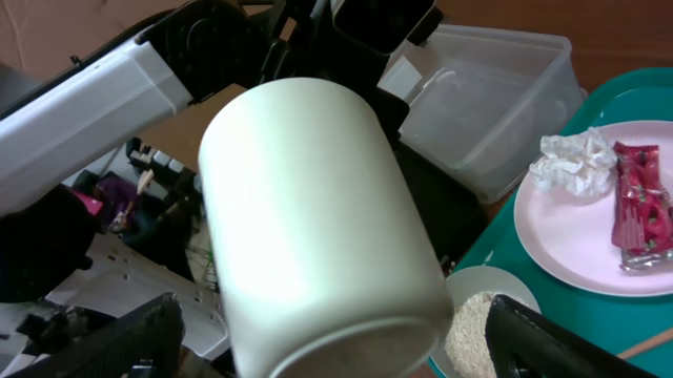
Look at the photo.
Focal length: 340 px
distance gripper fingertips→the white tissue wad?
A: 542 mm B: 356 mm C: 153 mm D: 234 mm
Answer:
B
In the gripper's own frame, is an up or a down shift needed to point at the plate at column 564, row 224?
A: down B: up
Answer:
A
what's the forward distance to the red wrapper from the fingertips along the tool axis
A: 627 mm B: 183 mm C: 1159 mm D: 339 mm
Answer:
B
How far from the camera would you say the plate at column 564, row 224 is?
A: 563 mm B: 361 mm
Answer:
B
